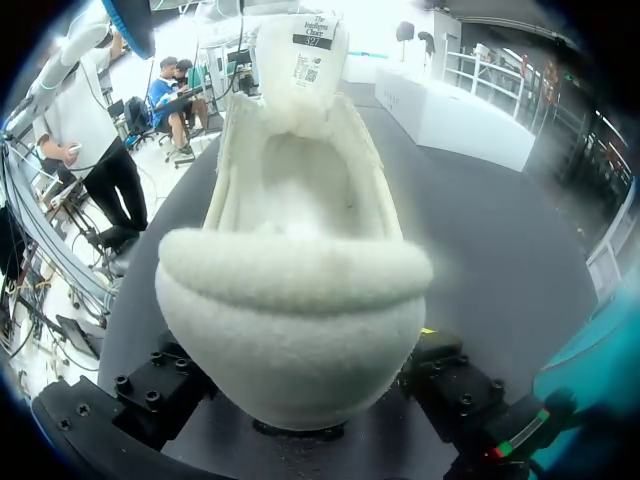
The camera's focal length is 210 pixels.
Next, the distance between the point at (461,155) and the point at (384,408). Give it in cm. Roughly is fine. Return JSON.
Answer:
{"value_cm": 38}
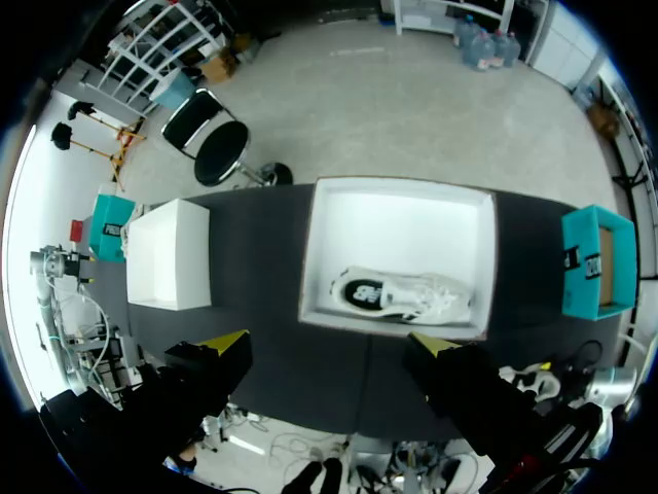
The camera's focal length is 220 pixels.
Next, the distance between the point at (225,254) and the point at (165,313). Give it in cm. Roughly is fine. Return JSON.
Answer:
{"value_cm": 42}
